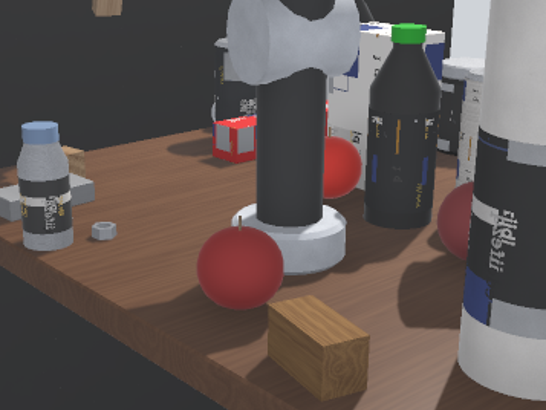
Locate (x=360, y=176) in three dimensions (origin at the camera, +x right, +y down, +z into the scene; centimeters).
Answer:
(8.6, -2.8, 90.8)

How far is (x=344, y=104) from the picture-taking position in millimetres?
944

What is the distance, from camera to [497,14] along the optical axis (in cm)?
51.1

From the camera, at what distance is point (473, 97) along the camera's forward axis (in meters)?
0.829

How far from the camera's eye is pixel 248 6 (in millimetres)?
685

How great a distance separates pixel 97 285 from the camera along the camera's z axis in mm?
703

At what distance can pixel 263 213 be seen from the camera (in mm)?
737

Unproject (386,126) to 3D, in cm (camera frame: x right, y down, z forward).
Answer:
(9.9, -6.9, 80.9)

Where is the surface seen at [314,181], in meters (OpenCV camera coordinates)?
(0.033, -0.019, 0.728)

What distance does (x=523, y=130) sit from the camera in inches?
19.97

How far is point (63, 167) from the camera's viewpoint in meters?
0.761

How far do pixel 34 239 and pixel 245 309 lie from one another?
0.217 metres

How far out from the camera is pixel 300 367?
0.559m
